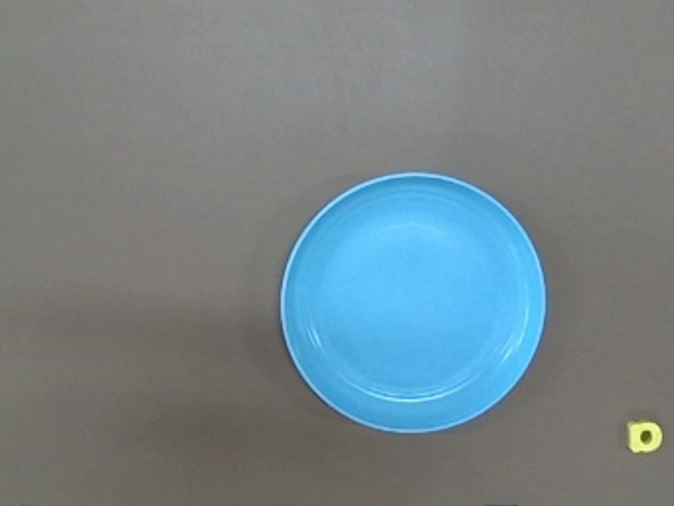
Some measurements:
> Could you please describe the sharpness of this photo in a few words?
Slightly soft and a little grainy.
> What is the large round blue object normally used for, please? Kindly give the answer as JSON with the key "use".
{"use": "serving or holding food"}
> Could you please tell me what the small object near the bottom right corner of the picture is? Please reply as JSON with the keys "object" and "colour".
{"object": "small letter-shaped piece resembling a D", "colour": "yellow"}
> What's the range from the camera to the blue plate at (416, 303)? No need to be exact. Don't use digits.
Twenty-three inches.
